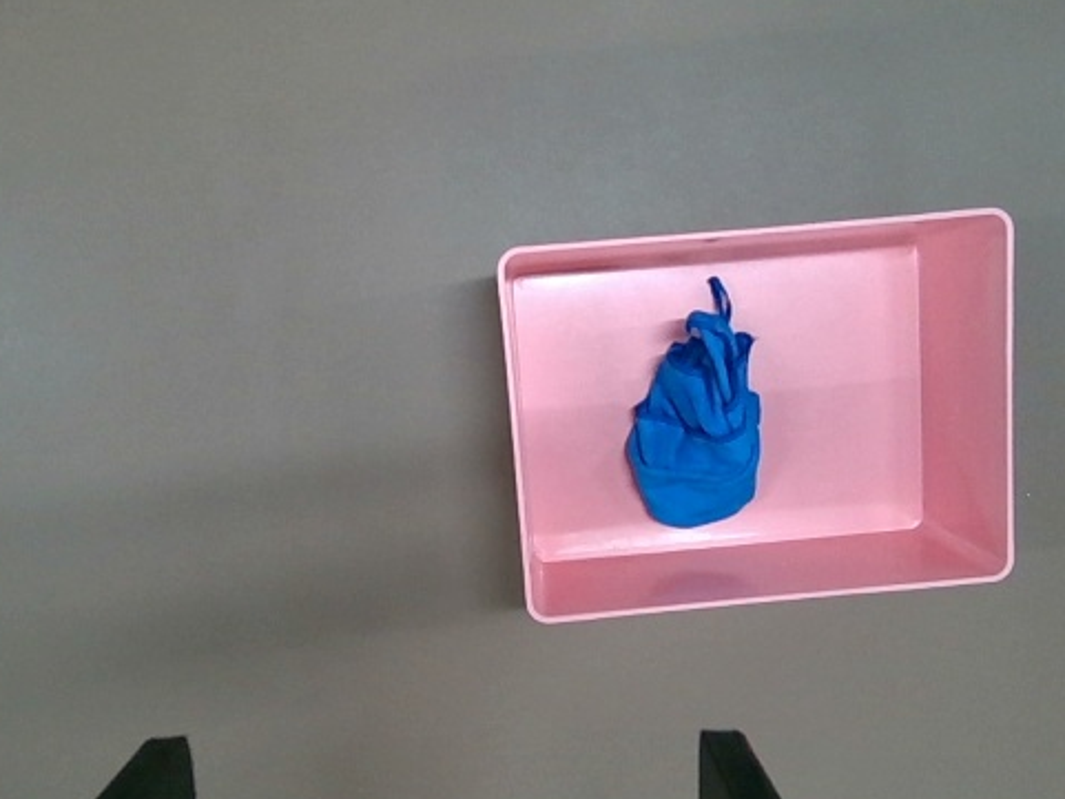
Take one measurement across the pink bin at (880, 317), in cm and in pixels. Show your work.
Real size: about 33.3 cm
Opposite edges: (513, 436), (1010, 396)
Size in the image = sqrt((1010 - 513)^2 + (436 - 396)^2) = 499 px
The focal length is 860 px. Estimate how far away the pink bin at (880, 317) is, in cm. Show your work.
Distance = focal length * real size / size in the image = 860 * 33.3 / 499 = 57.4 cm
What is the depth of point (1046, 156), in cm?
61.2
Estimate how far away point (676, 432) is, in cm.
61.4
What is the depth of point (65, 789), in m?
0.67
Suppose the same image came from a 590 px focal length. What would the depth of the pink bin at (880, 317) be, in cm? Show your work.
Distance = focal length * real size / size in the image = 590 * 33.3 / 499 = 39.4 cm
